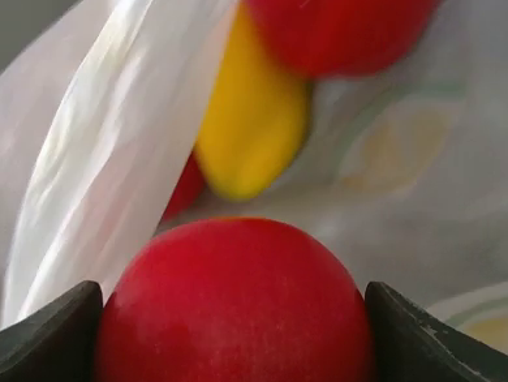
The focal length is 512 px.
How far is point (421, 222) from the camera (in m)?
0.213
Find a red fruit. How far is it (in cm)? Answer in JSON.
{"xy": [231, 350], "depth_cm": 10.5}
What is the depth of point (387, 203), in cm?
22.3
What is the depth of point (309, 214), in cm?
24.8
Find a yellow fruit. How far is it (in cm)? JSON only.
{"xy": [248, 115], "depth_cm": 22.4}
